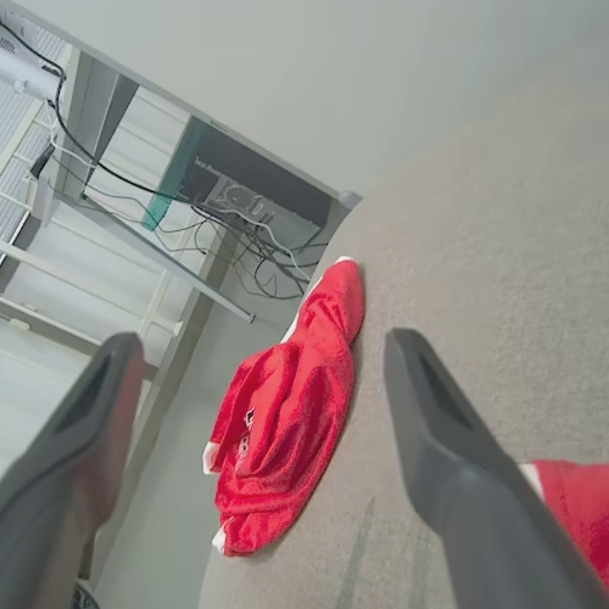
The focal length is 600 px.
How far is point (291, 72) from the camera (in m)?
0.882
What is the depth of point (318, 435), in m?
0.394
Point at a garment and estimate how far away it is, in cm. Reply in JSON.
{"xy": [288, 396], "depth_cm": 41.3}
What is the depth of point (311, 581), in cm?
34.5
